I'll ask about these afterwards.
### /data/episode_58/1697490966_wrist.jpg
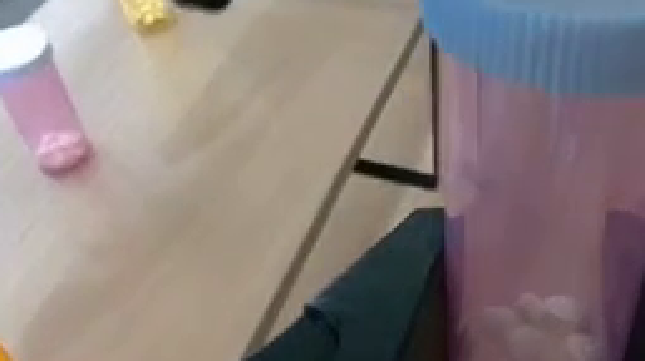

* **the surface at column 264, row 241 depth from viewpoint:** 33.0 cm.
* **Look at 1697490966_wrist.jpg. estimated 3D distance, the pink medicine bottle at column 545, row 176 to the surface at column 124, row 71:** 36.2 cm.
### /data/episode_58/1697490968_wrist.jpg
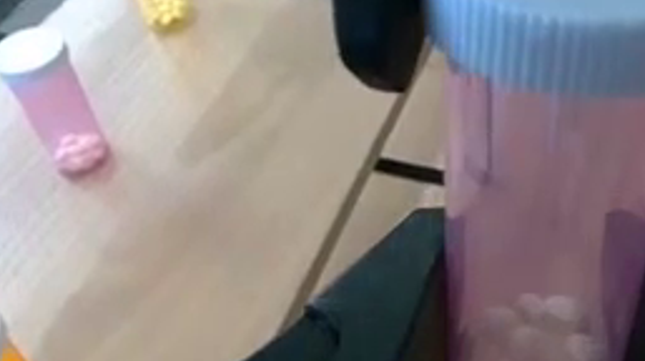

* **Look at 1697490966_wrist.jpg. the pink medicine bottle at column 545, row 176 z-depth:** 7.2 cm.
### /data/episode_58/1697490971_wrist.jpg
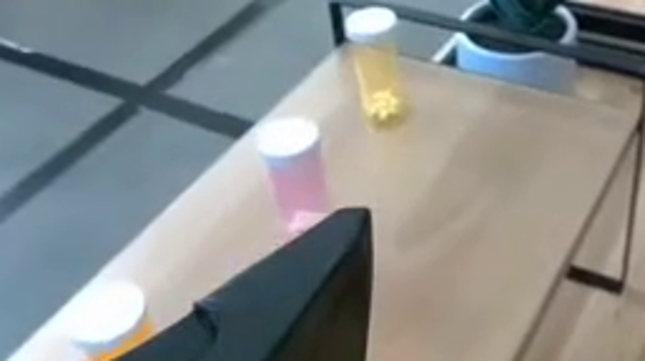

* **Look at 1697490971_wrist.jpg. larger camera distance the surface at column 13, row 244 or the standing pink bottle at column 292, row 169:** The surface at column 13, row 244.
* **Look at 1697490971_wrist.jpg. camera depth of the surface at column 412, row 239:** 39.0 cm.
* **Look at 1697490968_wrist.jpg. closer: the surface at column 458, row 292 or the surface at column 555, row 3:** The surface at column 555, row 3.
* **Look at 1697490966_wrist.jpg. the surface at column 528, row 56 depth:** 6.4 cm.
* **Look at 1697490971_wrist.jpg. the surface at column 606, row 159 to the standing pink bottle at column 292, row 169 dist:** 16.5 cm.
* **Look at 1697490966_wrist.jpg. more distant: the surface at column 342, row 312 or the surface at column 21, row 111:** The surface at column 21, row 111.
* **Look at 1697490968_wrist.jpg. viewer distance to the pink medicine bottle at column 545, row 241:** 7.8 cm.
